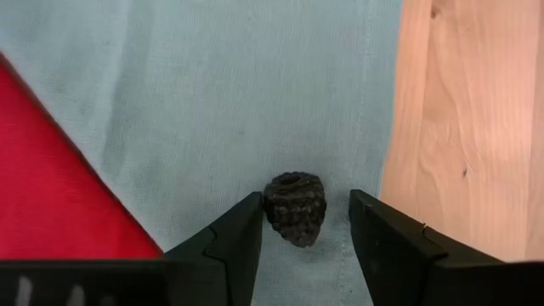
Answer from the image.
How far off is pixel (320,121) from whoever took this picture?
10.8 centimeters
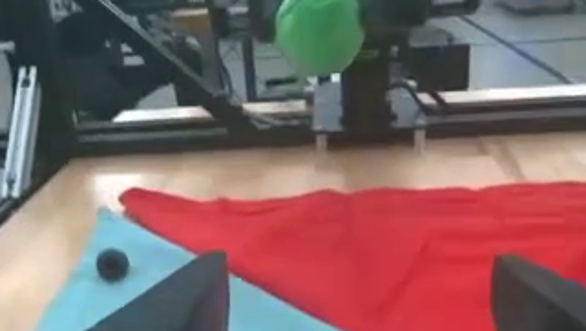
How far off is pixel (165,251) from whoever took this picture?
46.3 centimeters
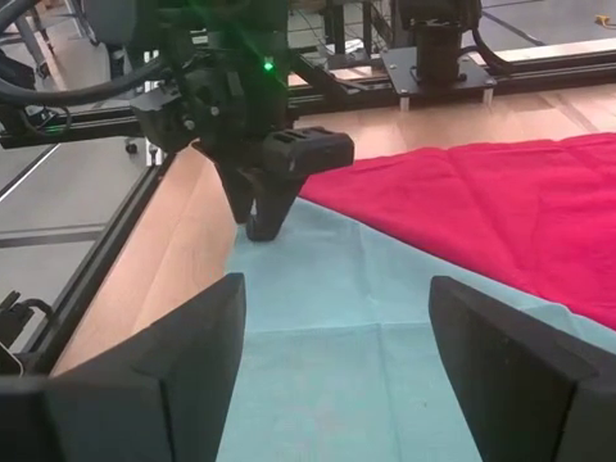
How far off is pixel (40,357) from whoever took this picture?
28.2 centimeters
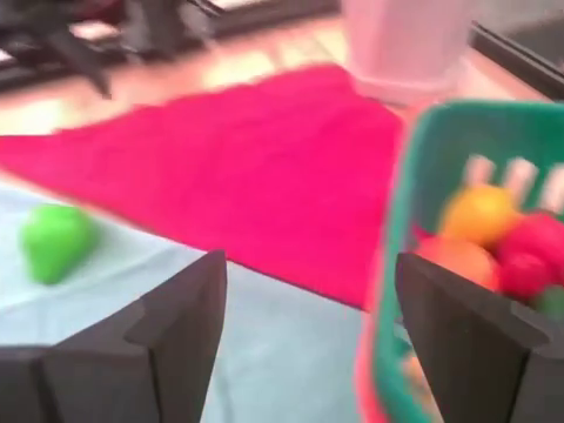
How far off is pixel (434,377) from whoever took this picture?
9.0 centimeters
